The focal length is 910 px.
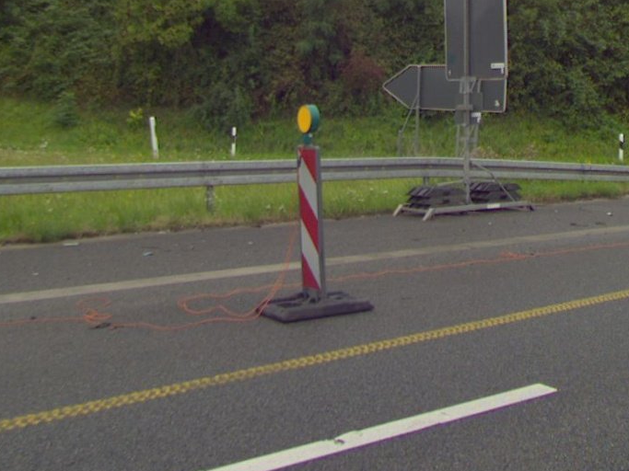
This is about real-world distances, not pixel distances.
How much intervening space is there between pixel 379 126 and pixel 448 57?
18.2 metres

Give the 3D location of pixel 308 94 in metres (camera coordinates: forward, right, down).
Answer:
(32.82, -0.23, -4.90)

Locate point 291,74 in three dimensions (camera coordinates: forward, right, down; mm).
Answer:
(32316, -818, -5534)

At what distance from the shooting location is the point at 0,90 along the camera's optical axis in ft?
112

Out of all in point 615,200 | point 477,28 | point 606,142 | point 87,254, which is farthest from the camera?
point 606,142

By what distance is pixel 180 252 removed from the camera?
9.27m

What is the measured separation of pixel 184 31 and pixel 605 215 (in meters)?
21.5

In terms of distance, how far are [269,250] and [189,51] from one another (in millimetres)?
24943

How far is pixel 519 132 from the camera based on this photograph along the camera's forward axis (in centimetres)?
3165

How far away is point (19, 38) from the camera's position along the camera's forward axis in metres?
34.1

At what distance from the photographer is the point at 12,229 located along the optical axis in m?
10.5

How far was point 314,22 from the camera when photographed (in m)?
31.8

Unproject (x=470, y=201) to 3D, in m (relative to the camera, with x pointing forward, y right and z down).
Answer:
(13.36, 2.28, -0.48)

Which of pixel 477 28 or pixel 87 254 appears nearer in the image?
pixel 87 254

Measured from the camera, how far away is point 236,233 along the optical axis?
35.6ft

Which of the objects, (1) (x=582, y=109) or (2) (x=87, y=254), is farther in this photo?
(1) (x=582, y=109)

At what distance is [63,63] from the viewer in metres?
34.1

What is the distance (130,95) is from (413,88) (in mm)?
15767

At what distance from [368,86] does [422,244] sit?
900 inches

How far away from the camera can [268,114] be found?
107 ft

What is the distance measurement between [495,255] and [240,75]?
2418cm

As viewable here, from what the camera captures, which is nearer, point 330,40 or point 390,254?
point 390,254

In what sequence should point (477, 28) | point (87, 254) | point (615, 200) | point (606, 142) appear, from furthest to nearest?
point (606, 142)
point (615, 200)
point (477, 28)
point (87, 254)
